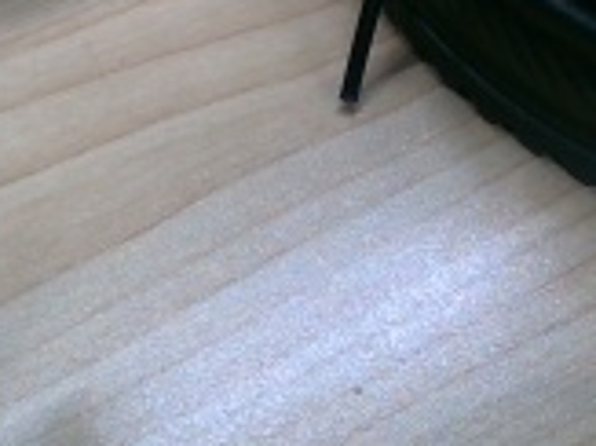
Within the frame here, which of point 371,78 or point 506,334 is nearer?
point 506,334

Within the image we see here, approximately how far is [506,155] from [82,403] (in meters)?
0.08

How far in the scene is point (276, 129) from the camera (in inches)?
5.30

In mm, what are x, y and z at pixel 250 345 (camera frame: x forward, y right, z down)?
(116, -7, 18)

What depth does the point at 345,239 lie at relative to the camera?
12.4cm

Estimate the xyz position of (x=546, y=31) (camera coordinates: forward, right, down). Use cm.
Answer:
(11.8, 3.7, -2.8)

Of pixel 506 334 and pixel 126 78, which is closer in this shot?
pixel 506 334

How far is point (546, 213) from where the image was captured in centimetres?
12.6

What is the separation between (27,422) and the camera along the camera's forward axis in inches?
4.40

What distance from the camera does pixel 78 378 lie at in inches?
4.52

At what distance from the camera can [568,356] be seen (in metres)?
0.11

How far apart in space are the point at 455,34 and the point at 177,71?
4.8 cm

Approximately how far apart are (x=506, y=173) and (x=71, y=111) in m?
0.07

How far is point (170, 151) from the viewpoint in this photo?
0.13 metres

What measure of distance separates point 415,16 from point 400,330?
5.6 cm

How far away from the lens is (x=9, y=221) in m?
0.13

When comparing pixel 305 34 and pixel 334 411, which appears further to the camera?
pixel 305 34

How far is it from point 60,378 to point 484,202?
0.07 m

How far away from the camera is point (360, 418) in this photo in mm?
111

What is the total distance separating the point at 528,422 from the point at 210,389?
0.05 metres

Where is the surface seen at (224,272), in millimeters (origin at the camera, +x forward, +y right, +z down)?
(122, -11, 8)
